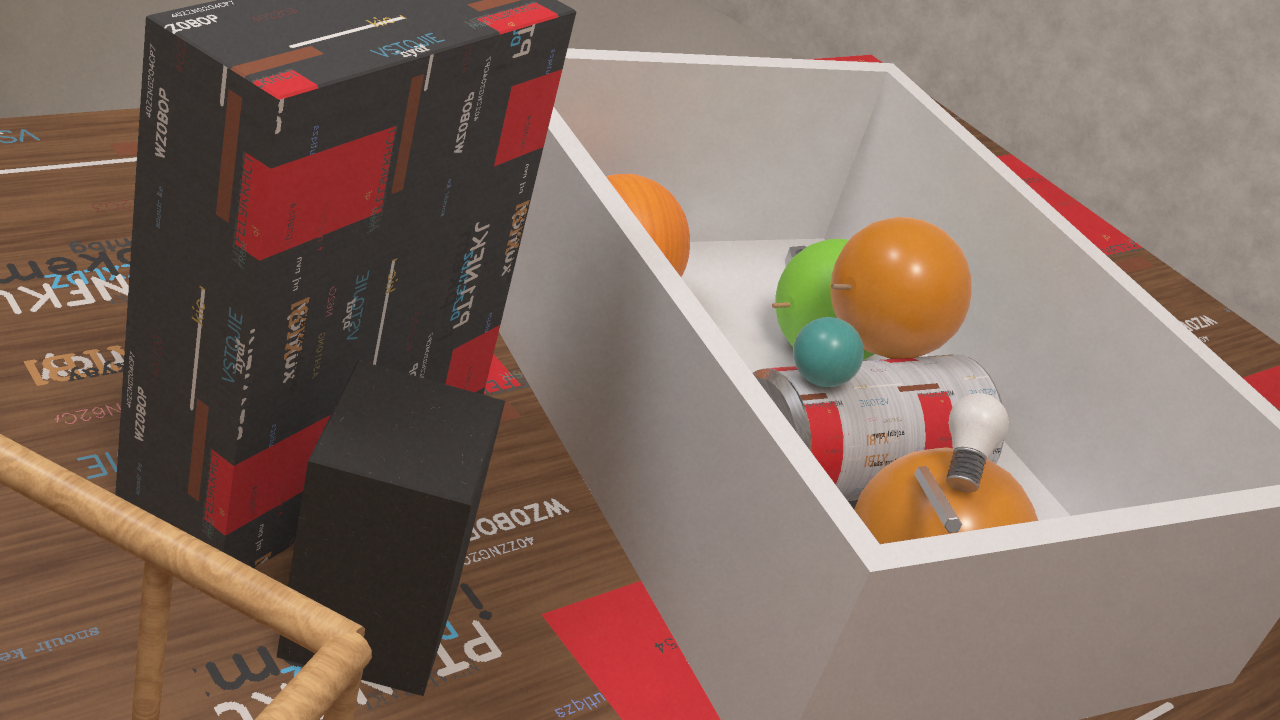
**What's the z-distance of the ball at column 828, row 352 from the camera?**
0.643 metres

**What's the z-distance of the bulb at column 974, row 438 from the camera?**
0.595 metres

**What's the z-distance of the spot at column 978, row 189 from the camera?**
0.794 metres

